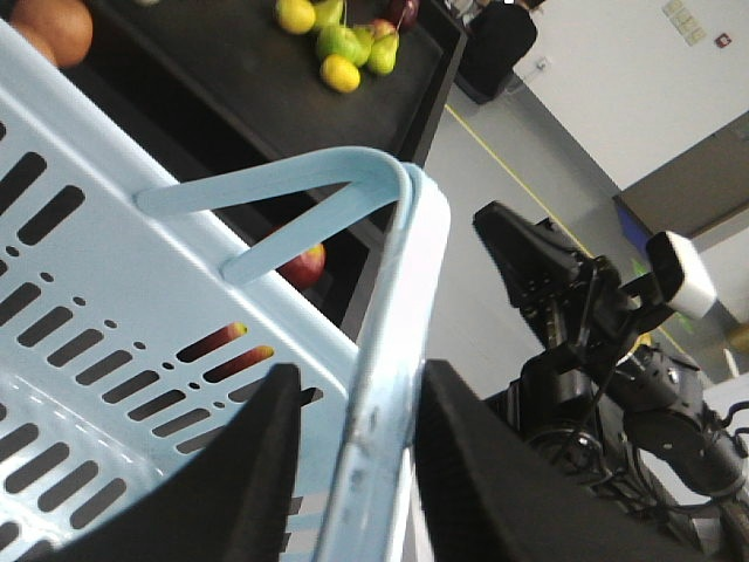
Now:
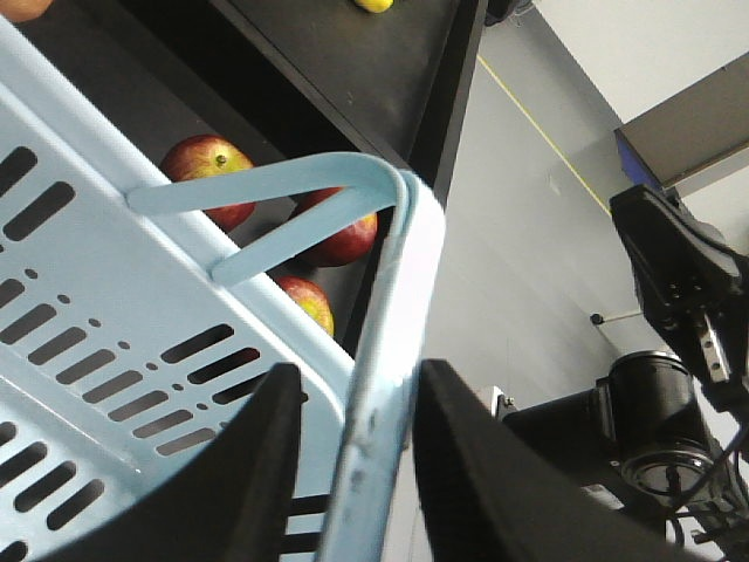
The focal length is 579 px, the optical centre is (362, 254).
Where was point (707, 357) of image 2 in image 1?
[549, 333]
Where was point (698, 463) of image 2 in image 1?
[584, 441]
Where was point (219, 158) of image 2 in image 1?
hidden
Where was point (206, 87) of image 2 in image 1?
[182, 151]
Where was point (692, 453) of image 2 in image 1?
[578, 432]
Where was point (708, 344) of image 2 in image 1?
[552, 324]
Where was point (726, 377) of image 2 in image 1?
[558, 344]
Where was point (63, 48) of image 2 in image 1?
hidden
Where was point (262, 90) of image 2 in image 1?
[229, 152]
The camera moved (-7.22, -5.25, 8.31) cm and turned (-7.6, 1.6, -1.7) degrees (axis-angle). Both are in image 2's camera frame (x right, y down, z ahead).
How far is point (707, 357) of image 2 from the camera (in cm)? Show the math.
In image 1: (549, 333)
Lens distortion: small
Corrected for the turn = (549, 333) rotated by (7.6, -1.6, 1.7) degrees = (528, 261)
Parallax in x = 528 − 707 = -179 px
Pixels from centre = 528 − 362 = 166 px
Depth = (focal length × move right − pixels from centre × move ahead) / parallax = (579 × (-7.22) − 166 × 8.31) / (-179) = (-4180.38 − 1379.46) / (-179) = -5559.84 / (-179) = 31.1 cm
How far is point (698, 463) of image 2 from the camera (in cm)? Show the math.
In image 1: (584, 441)
Lens distortion: small
Corrected for the turn = (584, 441) rotated by (7.6, -1.6, 1.7) degrees = (554, 364)
Parallax in x = 554 − 698 = -144 px
Pixels from centre = 554 − 362 = 192 px
Depth = (focal length × move right − pixels from centre × move ahead) / parallax = (579 × (-7.22) − 192 × 8.31) / (-144) = (-4180.38 − 1595.52) / (-144) = -5775.9 / (-144) = 40.1 cm
